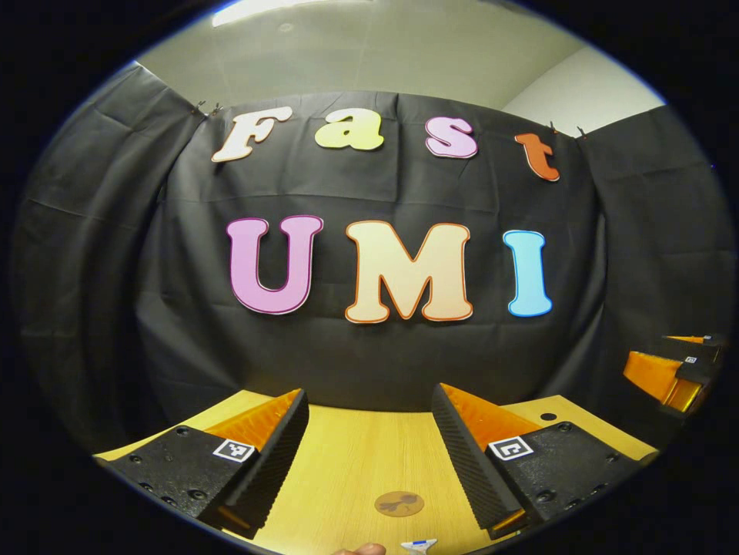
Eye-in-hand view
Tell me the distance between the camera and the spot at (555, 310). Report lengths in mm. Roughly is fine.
604
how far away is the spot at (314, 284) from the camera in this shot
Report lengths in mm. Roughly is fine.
626
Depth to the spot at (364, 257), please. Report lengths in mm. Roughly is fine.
628
